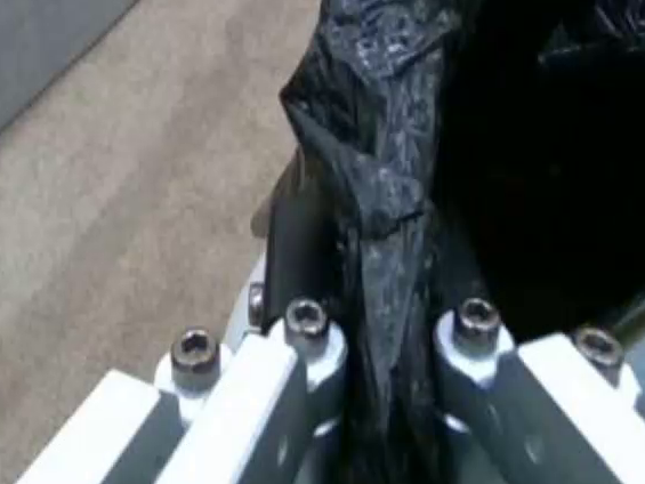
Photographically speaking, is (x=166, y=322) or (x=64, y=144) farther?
(x=64, y=144)

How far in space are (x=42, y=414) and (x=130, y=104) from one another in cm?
28.1

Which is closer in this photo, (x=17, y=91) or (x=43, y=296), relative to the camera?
(x=43, y=296)

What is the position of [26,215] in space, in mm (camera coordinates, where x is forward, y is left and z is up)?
(510, 275, 19)

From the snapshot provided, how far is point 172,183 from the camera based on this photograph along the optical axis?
1.818 ft

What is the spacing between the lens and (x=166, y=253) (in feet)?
1.668

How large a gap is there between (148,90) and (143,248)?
0.178 meters

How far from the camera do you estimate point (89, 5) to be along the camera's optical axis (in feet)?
2.038

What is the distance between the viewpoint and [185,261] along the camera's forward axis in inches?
19.94

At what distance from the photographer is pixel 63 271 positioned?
0.485 m

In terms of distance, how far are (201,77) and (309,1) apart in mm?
198

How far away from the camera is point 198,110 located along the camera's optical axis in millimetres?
613

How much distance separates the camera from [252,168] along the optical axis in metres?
0.577

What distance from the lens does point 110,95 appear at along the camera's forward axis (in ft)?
1.998

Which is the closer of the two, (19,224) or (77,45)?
(19,224)

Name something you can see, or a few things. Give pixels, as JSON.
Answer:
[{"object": "black bag", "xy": [557, 5]}]

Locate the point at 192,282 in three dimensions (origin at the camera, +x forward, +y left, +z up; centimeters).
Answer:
(49.6, 11.5, -2.7)

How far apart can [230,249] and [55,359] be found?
0.532 ft
